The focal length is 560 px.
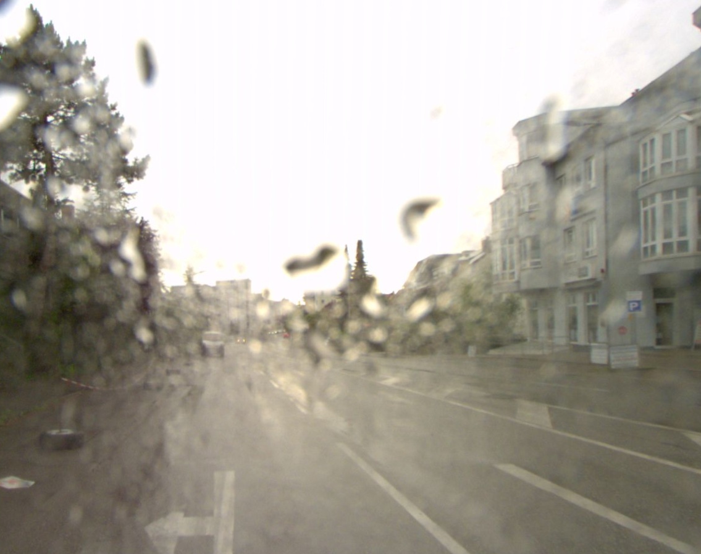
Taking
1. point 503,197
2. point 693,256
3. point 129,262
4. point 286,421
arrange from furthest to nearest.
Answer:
point 503,197 > point 129,262 > point 693,256 > point 286,421

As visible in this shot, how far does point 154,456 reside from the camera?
7.38 metres

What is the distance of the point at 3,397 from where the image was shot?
12.8 meters

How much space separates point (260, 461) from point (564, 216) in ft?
91.0

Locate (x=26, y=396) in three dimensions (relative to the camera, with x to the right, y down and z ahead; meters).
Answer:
(-8.67, 3.12, 13.28)

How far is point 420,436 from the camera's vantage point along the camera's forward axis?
9104 millimetres

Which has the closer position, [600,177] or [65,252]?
[65,252]

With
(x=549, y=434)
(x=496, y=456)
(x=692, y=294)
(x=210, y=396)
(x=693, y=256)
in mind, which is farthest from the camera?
(x=692, y=294)

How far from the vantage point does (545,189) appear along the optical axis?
108ft

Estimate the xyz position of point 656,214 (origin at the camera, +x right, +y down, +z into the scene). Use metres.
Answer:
(11.57, -2.27, 26.32)

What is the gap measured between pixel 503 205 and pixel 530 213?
9.30 ft

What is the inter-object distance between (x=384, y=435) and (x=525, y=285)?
25.9 m

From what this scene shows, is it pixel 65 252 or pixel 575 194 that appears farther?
pixel 575 194

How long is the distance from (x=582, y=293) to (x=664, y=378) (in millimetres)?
12017

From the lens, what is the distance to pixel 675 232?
24.6 metres

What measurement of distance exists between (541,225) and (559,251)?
1.70m

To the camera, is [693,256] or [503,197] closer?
[693,256]

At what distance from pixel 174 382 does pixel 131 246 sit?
1161 centimetres

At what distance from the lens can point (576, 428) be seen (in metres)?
9.73

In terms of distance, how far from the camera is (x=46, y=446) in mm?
6617

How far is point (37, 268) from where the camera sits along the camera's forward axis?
63.1 ft

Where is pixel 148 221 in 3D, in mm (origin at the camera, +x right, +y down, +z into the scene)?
(-10905, -3035, 28816)

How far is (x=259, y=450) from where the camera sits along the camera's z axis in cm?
793
